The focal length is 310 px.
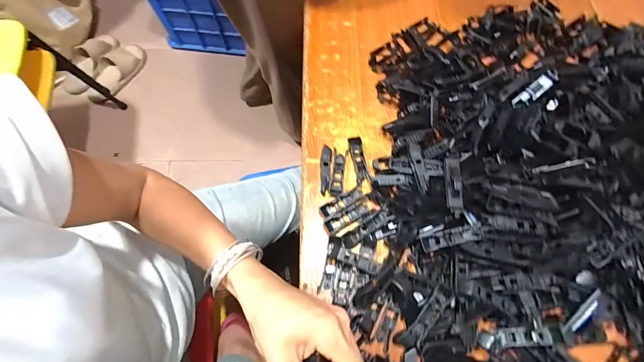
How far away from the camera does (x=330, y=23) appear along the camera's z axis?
20.47 inches

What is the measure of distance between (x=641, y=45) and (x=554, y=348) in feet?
1.559

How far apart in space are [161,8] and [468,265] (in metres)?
1.222

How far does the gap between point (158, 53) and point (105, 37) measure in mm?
191

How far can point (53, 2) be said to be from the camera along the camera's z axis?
1.043 m

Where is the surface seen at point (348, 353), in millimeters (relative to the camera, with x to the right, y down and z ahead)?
(18, 120, 214)

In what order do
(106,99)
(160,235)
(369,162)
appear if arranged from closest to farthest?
(160,235) < (369,162) < (106,99)

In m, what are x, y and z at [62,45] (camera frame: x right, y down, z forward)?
(-0.946, -0.496, 1.123)

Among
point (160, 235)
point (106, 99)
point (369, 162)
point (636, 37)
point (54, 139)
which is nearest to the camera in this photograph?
point (54, 139)

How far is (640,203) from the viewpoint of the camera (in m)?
0.327

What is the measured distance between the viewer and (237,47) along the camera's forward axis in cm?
117.6

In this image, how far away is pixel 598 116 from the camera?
1.208 ft

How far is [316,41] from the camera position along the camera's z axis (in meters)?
0.502

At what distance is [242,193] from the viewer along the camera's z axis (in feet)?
1.805

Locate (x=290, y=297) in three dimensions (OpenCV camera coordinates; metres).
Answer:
(-0.025, 0.093, 0.245)

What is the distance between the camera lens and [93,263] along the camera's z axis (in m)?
0.218

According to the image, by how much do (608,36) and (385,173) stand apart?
447 millimetres

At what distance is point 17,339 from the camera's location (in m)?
0.155

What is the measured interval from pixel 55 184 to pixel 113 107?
3.668 feet

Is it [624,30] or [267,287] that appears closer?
[267,287]

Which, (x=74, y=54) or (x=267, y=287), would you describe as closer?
(x=267, y=287)

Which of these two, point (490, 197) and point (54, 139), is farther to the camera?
point (490, 197)

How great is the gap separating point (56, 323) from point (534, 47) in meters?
0.662
